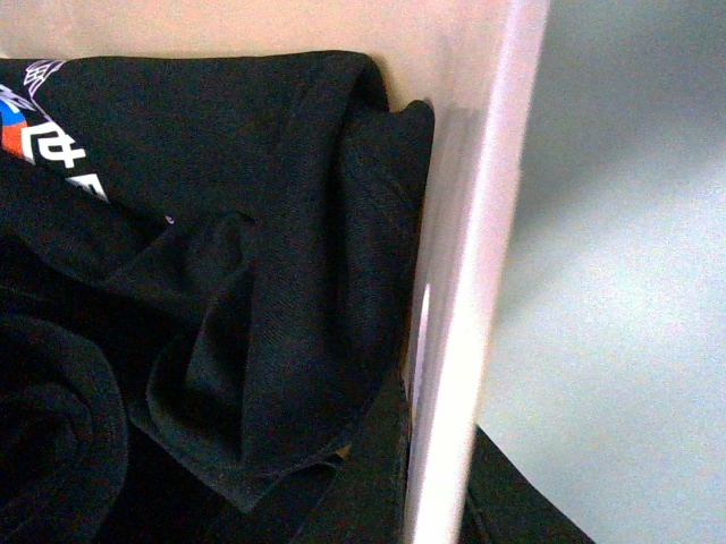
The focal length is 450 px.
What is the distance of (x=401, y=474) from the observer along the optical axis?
0.068 m

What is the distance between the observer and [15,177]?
0.210 metres

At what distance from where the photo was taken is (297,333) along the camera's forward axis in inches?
4.33

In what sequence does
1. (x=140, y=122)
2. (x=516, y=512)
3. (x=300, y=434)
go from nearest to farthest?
(x=516, y=512) < (x=300, y=434) < (x=140, y=122)

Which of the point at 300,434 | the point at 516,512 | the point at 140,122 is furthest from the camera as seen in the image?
the point at 140,122

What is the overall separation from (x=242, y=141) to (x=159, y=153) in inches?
1.72

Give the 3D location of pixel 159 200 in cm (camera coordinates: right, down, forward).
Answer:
(-9.1, -3.4, 20.0)

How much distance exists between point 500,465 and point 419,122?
0.313 feet

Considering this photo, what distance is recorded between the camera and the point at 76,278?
206mm

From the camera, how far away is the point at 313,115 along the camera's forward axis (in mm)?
130

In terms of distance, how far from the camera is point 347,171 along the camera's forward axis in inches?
4.91

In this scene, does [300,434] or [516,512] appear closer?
[516,512]

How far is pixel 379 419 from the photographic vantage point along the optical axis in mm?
78

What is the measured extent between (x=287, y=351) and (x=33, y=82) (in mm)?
186

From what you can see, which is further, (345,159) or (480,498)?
(345,159)

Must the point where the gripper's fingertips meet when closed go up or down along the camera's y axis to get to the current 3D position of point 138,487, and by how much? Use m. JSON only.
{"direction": "down", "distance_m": 0.062}

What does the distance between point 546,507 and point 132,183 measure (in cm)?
20.2

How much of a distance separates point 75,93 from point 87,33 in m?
0.028

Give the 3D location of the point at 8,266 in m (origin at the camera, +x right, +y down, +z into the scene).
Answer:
(-0.164, -0.005, 0.206)

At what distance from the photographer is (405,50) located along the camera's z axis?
0.469 ft

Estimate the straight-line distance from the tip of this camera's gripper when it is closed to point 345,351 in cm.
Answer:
1.7

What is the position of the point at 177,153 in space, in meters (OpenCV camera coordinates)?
(-0.075, -0.050, 0.181)

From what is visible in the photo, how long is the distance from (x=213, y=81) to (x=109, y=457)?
0.152 meters

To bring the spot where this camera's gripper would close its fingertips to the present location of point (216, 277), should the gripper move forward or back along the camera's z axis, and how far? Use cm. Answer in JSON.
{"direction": "forward", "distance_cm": 10.0}

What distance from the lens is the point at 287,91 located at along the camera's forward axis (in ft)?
0.505

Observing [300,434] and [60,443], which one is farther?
[60,443]

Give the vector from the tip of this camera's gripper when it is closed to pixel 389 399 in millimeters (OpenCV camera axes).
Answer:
(-3, 0, -17)
